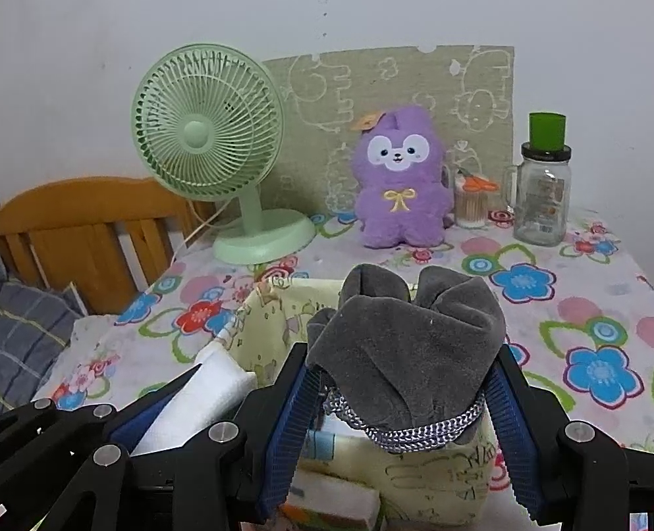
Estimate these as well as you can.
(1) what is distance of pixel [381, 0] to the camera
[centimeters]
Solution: 53.2
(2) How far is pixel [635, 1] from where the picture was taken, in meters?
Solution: 0.405
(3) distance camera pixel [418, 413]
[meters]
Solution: 0.100
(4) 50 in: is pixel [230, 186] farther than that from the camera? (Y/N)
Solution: N
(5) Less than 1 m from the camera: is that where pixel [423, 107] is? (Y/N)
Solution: Y
